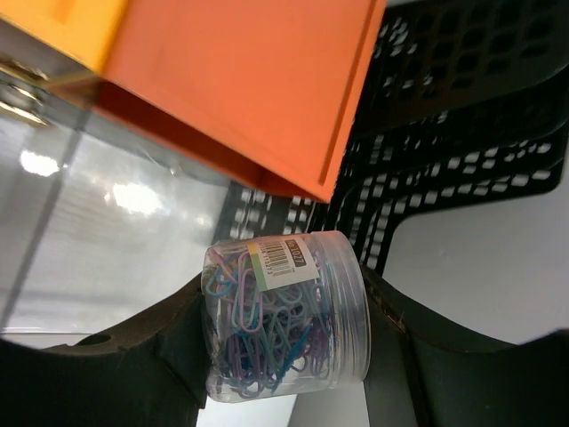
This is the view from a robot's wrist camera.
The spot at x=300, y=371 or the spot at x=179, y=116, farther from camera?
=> the spot at x=179, y=116
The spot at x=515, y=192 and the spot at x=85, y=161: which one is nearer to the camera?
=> the spot at x=85, y=161
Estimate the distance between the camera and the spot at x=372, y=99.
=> around 30.7 cm
